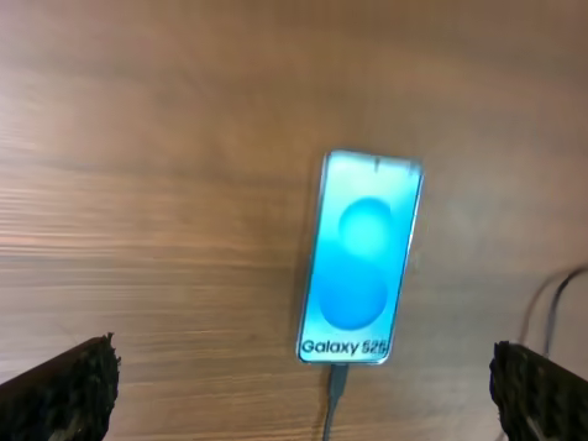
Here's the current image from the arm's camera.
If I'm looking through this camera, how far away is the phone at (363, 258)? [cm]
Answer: Its depth is about 27.5 centimetres.
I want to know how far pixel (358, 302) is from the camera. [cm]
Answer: 28.0 centimetres from the camera.
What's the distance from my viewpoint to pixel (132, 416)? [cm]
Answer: Somewhere near 26.5 centimetres.
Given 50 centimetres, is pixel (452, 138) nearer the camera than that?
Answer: Yep.
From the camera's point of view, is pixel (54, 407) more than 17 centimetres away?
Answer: Nope.
